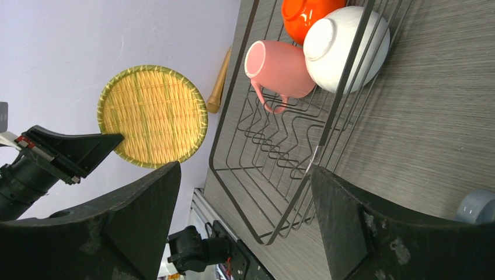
**Suppose the picture were reflected as in a mirror. Where would the gripper sit relative to the pink mug, right or left? Answer in JSON.**
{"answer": "right"}

**Scanning this image left to right, as in English, would you reach the tan woven plate seen at 152,108 after or before the centre? Answer in JSON.**
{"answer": "before"}

**Suppose the photo fades out column by column, beginning on the right. Is the tan woven plate seen at 152,108 gone before the middle of the picture? Answer in JSON.**
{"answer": "no"}

